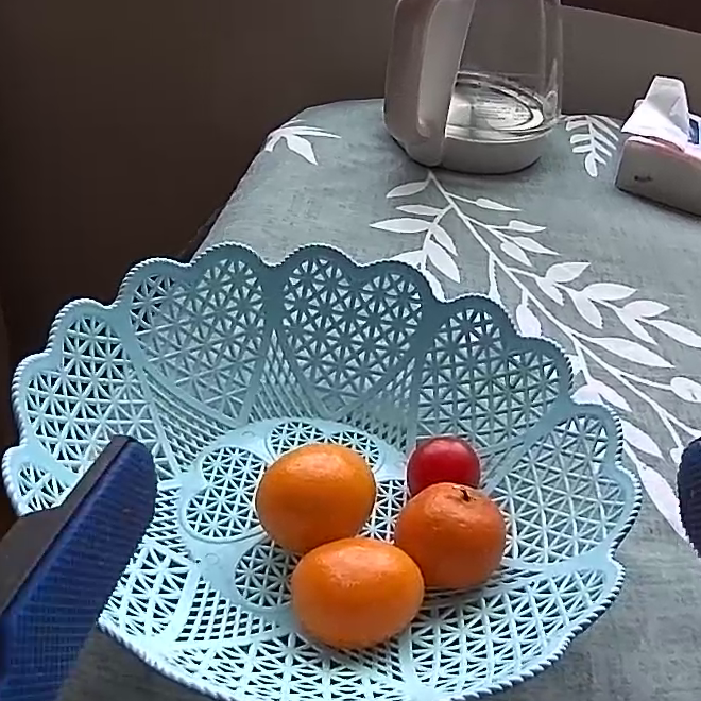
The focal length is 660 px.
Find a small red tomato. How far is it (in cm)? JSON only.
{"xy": [442, 464], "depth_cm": 24.5}
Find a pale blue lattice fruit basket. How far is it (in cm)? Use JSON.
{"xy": [165, 351], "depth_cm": 26.0}
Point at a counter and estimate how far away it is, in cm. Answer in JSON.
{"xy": [684, 243], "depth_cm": 46.4}
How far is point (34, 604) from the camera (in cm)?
6.7
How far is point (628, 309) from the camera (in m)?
0.391
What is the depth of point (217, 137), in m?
0.830
